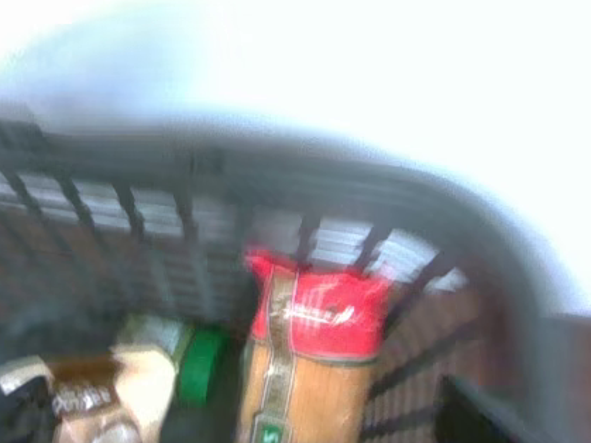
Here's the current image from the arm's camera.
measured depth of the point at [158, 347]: 37.0 cm
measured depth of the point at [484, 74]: 27.1 cm
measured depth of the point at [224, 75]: 30.5 cm
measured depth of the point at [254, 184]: 23.1 cm
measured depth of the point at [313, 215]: 24.3 cm
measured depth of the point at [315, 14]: 25.7 cm
